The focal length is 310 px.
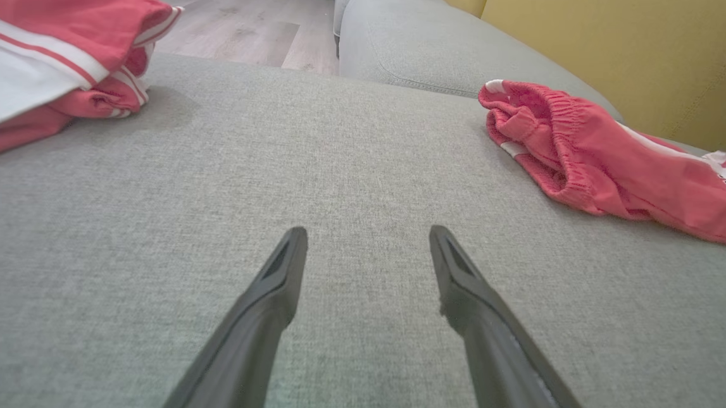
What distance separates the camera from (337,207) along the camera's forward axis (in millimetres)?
166

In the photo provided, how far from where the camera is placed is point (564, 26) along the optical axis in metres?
0.895

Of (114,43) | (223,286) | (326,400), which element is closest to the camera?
(326,400)

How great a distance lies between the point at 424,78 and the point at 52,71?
19.14 inches

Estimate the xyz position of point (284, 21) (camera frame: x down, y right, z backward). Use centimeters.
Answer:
(-121.4, -51.9, -206.8)

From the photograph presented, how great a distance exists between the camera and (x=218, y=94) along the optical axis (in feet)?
0.812

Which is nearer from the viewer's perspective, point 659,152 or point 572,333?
point 572,333

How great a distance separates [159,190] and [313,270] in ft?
0.299

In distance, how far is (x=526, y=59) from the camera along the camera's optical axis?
27.61 inches

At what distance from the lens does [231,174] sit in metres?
0.172

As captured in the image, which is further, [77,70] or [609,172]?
[609,172]

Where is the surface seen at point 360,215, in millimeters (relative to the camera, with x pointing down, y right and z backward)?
(6, -1, -165)

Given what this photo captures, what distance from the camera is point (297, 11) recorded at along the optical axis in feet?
7.863

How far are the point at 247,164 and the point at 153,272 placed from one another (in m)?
0.079

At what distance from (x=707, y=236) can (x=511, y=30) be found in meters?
1.222

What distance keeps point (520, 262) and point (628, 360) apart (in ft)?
0.200

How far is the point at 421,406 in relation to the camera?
4.15 inches

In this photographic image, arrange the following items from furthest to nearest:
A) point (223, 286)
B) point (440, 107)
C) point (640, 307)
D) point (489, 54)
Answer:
point (489, 54)
point (440, 107)
point (640, 307)
point (223, 286)

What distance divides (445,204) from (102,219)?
172 millimetres

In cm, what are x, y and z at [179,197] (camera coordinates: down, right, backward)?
(-0.3, -9.1, -15.4)

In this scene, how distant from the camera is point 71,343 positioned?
0.330 feet

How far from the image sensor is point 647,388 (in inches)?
4.83

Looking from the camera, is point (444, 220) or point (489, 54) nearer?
point (444, 220)
